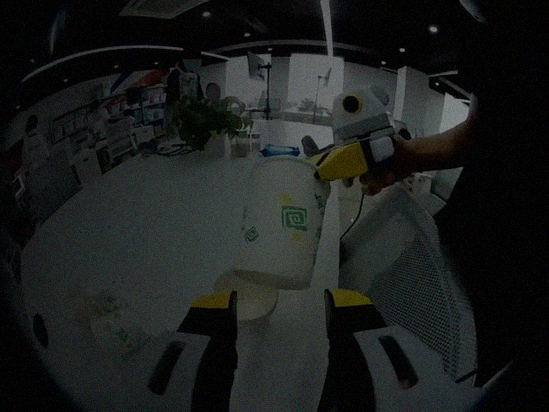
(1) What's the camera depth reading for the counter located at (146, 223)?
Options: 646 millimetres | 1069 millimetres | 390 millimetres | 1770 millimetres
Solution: 390 millimetres
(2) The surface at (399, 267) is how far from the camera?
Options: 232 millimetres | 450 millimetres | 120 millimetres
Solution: 232 millimetres
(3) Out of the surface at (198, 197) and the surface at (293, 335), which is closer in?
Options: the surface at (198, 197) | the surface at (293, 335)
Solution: the surface at (293, 335)
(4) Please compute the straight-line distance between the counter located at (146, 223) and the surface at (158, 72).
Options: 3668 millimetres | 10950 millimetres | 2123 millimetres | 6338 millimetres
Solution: 6338 millimetres
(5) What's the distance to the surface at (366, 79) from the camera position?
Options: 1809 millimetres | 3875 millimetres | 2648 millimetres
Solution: 3875 millimetres
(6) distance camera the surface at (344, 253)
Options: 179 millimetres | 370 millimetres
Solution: 370 millimetres
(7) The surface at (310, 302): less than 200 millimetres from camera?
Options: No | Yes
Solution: No
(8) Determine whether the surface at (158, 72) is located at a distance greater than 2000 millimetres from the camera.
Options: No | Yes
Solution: Yes
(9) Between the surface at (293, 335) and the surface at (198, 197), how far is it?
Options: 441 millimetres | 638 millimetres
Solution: 441 millimetres
